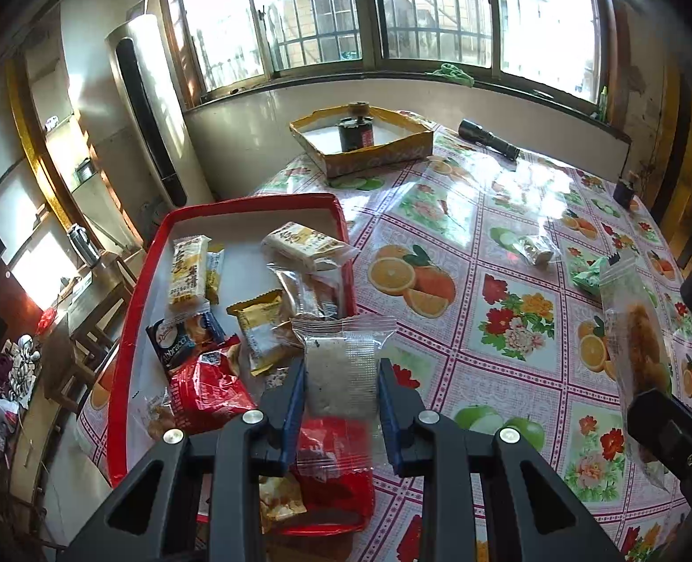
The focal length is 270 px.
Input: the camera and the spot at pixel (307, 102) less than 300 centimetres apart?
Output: Yes
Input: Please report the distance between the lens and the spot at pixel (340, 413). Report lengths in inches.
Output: Looks like 4.1 inches.
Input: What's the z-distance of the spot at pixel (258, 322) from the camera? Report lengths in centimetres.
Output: About 19.5 centimetres.
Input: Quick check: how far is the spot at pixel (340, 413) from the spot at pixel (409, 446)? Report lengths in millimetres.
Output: roughly 40 millimetres
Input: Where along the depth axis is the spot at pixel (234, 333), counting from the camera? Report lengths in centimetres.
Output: Roughly 20.7 centimetres from the viewpoint.
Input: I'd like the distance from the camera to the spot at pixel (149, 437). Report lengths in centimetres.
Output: Depth: 14.7 centimetres.
